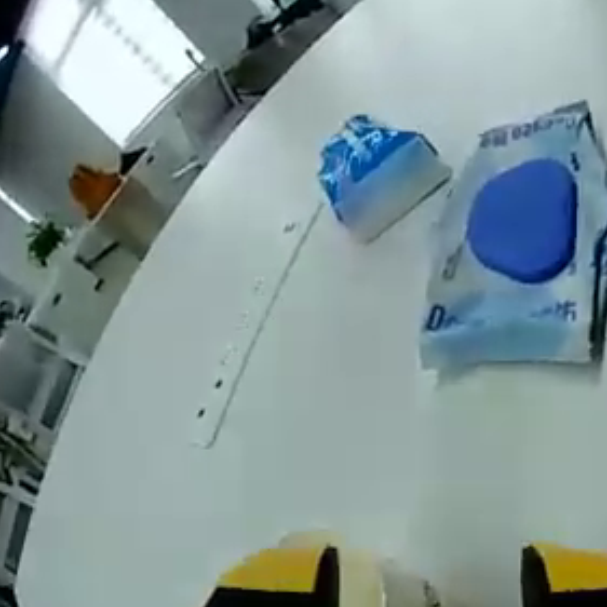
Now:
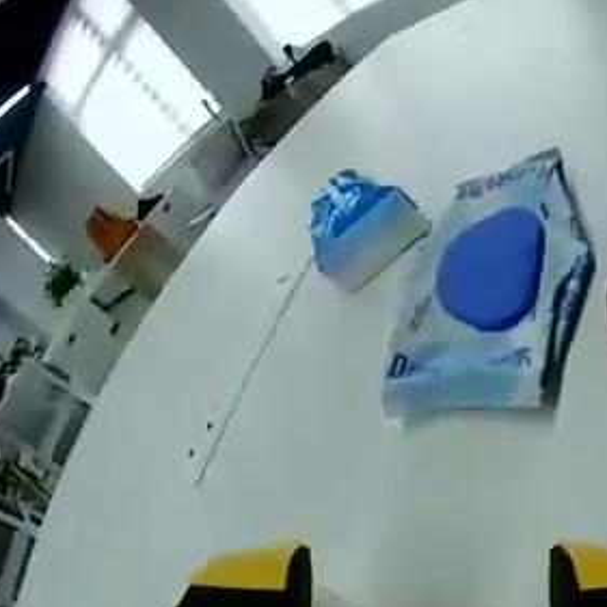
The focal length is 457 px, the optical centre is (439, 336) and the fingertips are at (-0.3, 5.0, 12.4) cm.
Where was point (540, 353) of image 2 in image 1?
[586, 307]
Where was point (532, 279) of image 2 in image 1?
[568, 232]
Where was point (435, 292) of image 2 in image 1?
[467, 242]
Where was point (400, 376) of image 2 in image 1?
[438, 328]
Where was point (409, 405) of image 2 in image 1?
[449, 357]
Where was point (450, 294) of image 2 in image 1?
[483, 244]
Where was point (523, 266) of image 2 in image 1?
[558, 219]
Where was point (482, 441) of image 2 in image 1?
[526, 396]
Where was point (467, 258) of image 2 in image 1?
[496, 208]
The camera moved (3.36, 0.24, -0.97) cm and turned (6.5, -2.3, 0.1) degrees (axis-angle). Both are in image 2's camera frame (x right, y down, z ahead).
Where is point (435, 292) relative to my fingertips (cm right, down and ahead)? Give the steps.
Same point in image 1: (467, 242)
Lens distortion: small
Without the rotation = (467, 242) rotated by (-6.5, 2.3, -0.1) degrees = (485, 295)
Shift in x = 485 - 435 = 50 px
Pixels from centre = 485 - 439 = 46 px
Depth = (focal length · move right - pixels from centre · move ahead) / shift = (457 · 3.36 - 46 · (-0.97)) / 50 = (1535.52 - (-44.62)) / 50 = 1580.14 / 50 = 31.6 cm
Right of the camera = (x - centre x) · depth / focal length = (435 - 439) · 31.6 / 457 = -0.3 cm
Down from the camera = (y - centre y) · depth / focal length = (292 - 336) · 31.6 / 457 = -3.0 cm
Offset = (right, down, depth) - fingertips = (-0.3, -3.0, 31.6) - (-0.3, 5.0, 12.4) = (0.0, -8.0, 19.2) cm
Between the fingers? no
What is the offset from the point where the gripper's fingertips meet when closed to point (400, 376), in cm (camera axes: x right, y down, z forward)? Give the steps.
Same point in image 1: (438, 328)
Lens distortion: small
Without the rotation = (438, 328) rotated by (-6.5, 2.3, -0.1) degrees = (456, 380)
Shift in x = 456 - 400 = 56 px
Pixels from centre = 456 - 439 = 17 px
Depth = (focal length · move right - pixels from centre · move ahead) / shift = (457 · 3.36 - 17 · (-0.97)) / 56 = (1535.52 - (-16.49)) / 56 = 1552.01 / 56 = 27.7 cm
Right of the camera = (x - centre x) · depth / focal length = (400 - 439) · 27.7 / 457 = -2.4 cm
Down from the camera = (y - centre y) · depth / focal length = (376 - 336) · 27.7 / 457 = 2.4 cm
Offset = (right, down, depth) - fingertips = (-2.4, 2.4, 27.7) - (-0.3, 5.0, 12.4) = (-2.1, -2.6, 15.3) cm
Between the fingers? no
